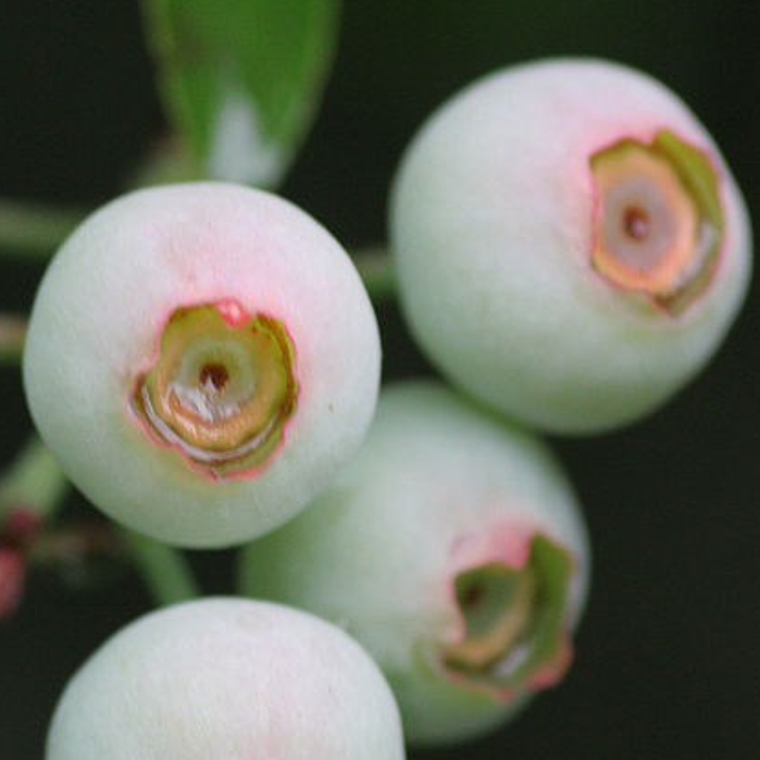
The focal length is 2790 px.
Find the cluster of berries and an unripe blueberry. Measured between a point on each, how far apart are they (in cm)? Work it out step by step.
Cluster of berries: pixel (173, 456), depth ≈ 8.3 cm
Unripe blueberry: pixel (570, 243), depth ≈ 8.8 cm
Offset across the image ≈ 1.4 cm
Depth offset = 8.8 − 8.3 = 0.5 cm
Straight-line distance = √(offset across the image² + depth offset²) = √(1.4² + 0.5²) = 1.5 cm
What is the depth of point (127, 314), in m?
0.082
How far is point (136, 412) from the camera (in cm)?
8.2
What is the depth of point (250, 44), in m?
0.105
